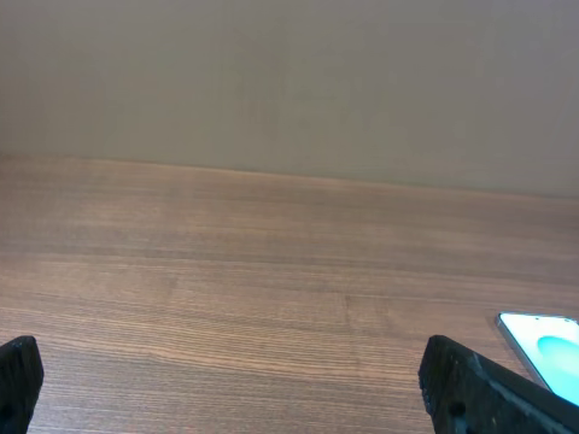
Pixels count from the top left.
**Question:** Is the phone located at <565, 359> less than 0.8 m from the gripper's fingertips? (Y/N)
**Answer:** Y

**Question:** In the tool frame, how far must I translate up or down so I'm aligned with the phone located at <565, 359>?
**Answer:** down by 0.170 m

